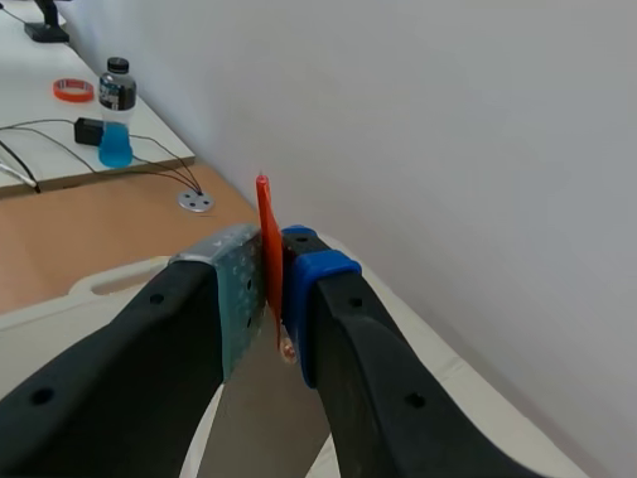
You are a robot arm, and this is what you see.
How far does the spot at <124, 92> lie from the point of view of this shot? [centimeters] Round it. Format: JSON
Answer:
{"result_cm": 93}
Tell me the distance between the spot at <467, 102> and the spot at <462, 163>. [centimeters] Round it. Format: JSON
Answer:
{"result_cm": 8}
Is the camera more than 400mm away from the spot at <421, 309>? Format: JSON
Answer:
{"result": true}
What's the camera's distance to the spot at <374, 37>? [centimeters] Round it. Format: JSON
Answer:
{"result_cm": 73}
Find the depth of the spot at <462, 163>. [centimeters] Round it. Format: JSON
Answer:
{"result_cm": 68}
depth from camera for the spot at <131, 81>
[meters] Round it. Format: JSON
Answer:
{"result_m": 0.93}
